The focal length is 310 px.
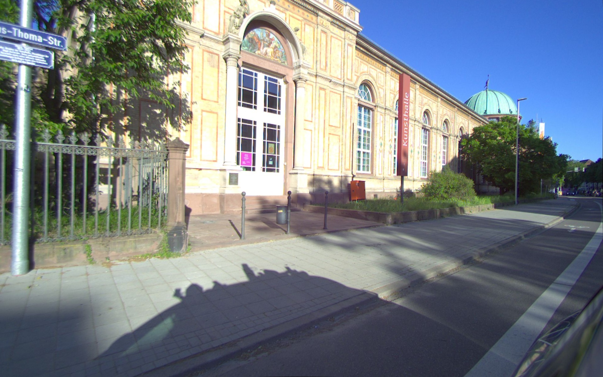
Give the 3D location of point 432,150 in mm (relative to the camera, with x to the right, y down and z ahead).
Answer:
(12143, -2936, 27984)

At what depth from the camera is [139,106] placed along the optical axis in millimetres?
10066

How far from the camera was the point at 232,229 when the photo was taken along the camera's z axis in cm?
814

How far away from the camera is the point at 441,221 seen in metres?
11.8

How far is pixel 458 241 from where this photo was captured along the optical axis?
26.1 feet

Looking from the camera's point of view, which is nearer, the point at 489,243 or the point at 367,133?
the point at 489,243

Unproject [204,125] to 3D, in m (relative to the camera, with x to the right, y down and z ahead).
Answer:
(-3.44, -2.13, 11.58)

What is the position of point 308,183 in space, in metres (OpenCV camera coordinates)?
(0.55, -0.05, 15.14)

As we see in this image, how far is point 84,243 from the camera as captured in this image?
5.02 m

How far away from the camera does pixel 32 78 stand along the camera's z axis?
4498mm

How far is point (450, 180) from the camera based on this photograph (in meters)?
18.7

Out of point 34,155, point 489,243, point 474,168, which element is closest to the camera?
point 34,155

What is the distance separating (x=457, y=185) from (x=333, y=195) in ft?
27.2

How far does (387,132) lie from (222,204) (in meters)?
14.2

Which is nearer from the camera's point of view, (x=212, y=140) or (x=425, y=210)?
(x=212, y=140)

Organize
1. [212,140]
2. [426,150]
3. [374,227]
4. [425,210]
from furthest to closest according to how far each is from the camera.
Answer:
[426,150], [425,210], [212,140], [374,227]

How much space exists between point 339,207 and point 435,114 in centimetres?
2038

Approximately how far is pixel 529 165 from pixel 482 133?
231 inches

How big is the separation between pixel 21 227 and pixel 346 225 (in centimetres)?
743

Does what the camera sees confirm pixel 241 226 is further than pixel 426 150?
No

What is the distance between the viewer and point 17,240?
4.39 metres

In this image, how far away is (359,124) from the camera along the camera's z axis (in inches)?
782

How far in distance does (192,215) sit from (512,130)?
33.7 metres
